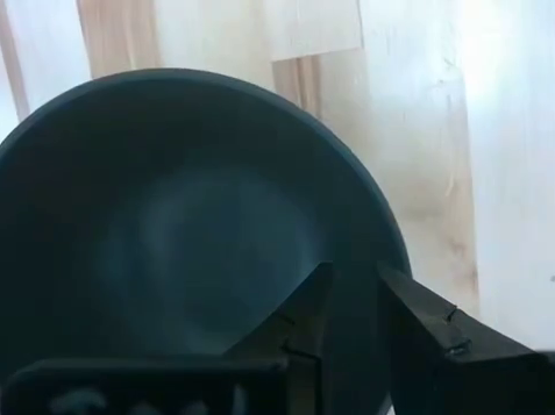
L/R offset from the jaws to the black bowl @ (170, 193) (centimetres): left: 7.7
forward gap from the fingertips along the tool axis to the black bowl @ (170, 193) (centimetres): 6.9
